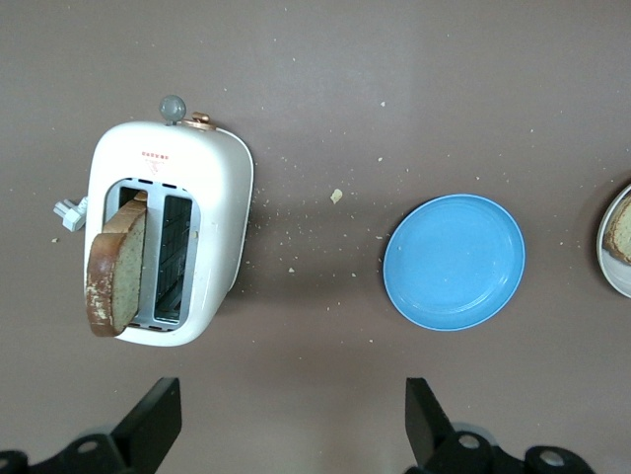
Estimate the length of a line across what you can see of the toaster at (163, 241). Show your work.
Real size ~ 23.9 cm
Endpoints: (150, 344), (181, 100)
Size in the image = sqrt((181 - 150)**2 + (344 - 100)**2) = 246 px
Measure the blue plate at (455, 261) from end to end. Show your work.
Real size ~ 19.6 cm
Endpoints: (384, 262), (524, 262)
Size in the image = 524 - 384 = 140 px
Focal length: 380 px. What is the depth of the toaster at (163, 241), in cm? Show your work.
Depth = focal length * real size / size in the image = 380 * 23.9 / 246 = 36.9 cm
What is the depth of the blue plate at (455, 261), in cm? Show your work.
Depth = focal length * real size / size in the image = 380 * 19.6 / 140 = 53.2 cm
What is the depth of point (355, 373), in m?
0.591
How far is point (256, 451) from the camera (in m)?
0.624
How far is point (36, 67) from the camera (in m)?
0.465
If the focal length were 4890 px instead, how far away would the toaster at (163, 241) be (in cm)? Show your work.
Depth = focal length * real size / size in the image = 4890 * 23.9 / 246 = 475.1 cm
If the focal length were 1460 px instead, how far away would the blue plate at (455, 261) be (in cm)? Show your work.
Depth = focal length * real size / size in the image = 1460 * 19.6 / 140 = 204.4 cm
